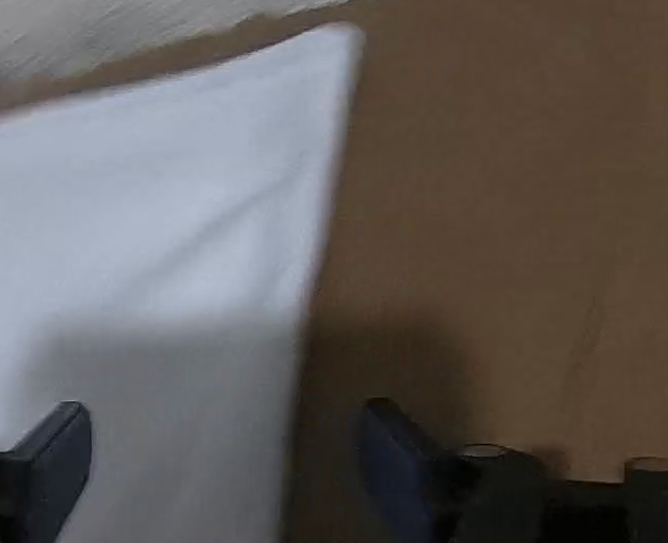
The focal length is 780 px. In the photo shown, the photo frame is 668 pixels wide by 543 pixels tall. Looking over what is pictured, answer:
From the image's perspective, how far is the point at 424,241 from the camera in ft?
0.618

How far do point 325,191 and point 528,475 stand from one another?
0.122m

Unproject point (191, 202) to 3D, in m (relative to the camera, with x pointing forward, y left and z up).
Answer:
(0.217, 0.040, 0.019)

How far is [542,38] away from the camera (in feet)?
0.709

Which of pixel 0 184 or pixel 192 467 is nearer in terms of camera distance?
pixel 192 467

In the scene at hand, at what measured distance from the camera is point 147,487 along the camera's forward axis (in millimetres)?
175

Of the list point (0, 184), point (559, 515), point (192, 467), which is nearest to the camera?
point (559, 515)

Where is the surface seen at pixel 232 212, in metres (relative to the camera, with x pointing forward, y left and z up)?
(0.210, 0.027, 0.016)

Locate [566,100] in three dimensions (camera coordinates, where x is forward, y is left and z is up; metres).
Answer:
(0.199, -0.063, 0.045)

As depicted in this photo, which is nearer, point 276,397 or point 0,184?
point 276,397

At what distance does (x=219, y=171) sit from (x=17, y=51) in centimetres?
27.8

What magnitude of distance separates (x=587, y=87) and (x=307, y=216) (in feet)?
0.275

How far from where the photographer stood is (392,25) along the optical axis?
239mm

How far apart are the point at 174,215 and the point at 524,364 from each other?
10.7cm

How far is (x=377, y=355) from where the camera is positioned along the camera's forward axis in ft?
0.578

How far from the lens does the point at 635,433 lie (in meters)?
0.147

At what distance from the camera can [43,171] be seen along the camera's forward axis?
9.77 inches

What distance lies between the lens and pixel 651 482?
9.3 centimetres

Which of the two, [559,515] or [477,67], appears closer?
[559,515]

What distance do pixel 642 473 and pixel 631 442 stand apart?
56 mm

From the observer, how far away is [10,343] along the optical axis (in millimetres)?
210

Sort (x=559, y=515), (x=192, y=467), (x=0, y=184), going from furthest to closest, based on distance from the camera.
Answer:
(x=0, y=184) > (x=192, y=467) > (x=559, y=515)

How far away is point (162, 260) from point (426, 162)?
7.6 cm
